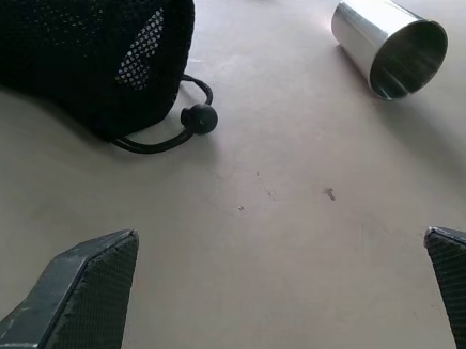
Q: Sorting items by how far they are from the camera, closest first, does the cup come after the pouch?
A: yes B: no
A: A
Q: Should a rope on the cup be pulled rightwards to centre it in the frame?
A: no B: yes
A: A
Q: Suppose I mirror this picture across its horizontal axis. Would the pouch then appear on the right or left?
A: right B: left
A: B
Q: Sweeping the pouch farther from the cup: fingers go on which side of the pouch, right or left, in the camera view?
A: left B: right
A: B
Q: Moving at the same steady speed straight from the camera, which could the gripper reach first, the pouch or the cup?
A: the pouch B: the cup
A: A
